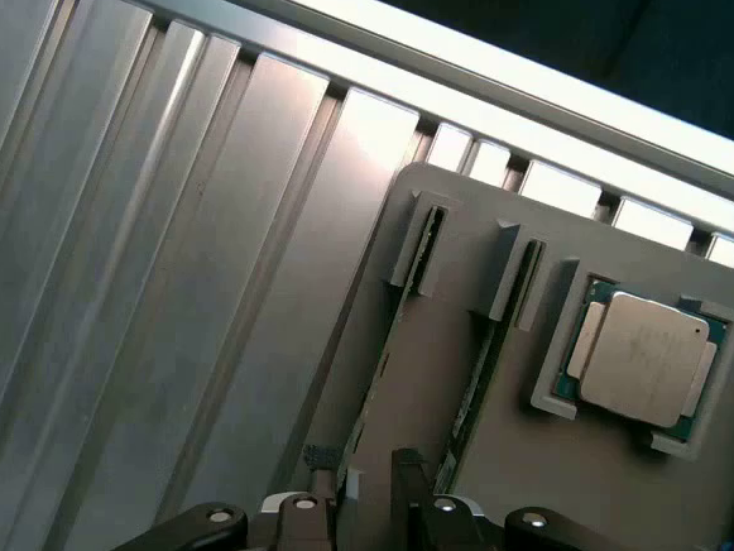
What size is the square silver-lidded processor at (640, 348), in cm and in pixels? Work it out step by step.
True size ≈ 4.0 cm
Opposite edges: (620, 413), (655, 303)
Apparent size = √((655 − 620)² + (413 − 303)²) = 115 px
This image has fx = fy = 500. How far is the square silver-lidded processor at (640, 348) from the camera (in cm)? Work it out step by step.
Depth = focal length × true size ÷ apparent size = 500 × 4.0 ÷ 115 = 17.4 cm
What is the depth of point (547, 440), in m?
0.18
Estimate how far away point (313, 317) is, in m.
0.20
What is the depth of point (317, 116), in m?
0.20
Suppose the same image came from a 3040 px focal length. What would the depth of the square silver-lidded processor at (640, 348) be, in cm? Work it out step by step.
Depth = focal length × true size ÷ apparent size = 3040 × 4.0 ÷ 115 = 105.7 cm
